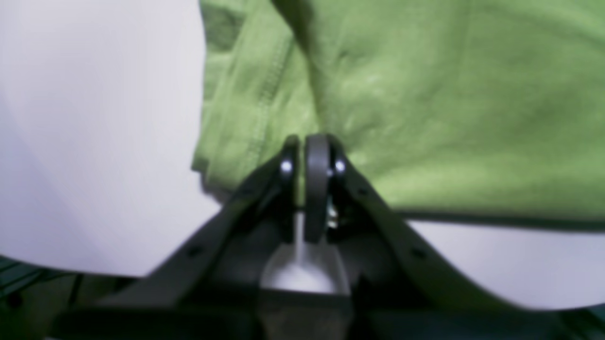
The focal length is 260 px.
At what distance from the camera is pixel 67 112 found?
13.4 centimetres

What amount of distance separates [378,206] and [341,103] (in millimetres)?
65

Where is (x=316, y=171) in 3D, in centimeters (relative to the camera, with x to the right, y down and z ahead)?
(0.3, 0.0, 9.5)

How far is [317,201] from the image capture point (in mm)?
97

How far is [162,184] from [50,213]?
0.070 m

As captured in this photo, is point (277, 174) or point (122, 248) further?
point (122, 248)

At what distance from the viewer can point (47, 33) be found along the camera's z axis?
12.6 cm

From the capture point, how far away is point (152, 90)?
13.3cm

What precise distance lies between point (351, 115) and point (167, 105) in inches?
3.78

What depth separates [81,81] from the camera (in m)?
0.131

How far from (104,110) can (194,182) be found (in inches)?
2.37

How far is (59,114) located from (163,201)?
0.236ft

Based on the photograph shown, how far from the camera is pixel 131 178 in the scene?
0.137 metres

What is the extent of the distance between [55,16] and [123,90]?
0.047 m

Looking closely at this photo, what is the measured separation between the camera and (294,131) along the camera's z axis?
12.9cm

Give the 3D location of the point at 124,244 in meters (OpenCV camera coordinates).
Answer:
(-0.100, 0.040, 0.140)

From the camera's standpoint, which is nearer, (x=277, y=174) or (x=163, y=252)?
(x=277, y=174)

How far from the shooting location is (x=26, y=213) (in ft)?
0.471

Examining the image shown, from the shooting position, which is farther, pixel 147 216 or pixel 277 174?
pixel 147 216

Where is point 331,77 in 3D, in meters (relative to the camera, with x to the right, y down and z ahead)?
(0.012, -0.047, 0.127)

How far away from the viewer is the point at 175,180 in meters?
0.136
